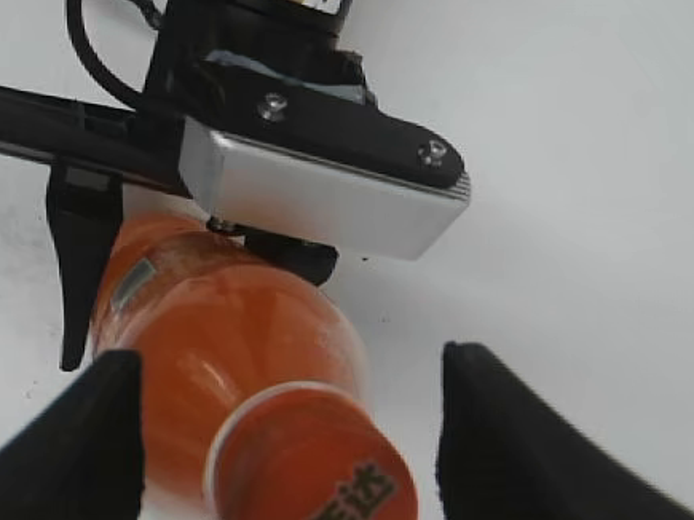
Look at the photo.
Next: the spot at (398, 362) or the ribbed cap at (316, 501), which is closer to the camera? ribbed cap at (316, 501)
Estimate depth: the spot at (369, 96). Answer in centimeters. Round it. 21
Give me the range from the camera to the spot at (362, 166). Answer in centimeters. Round it. 19
delta depth the spot at (493, 302) vs the spot at (225, 78)? Answer in centimeters. Round it. 21
Next, the distance between the ribbed cap at (316, 501) and the spot at (362, 166). Answer in centimeters. Round it. 9
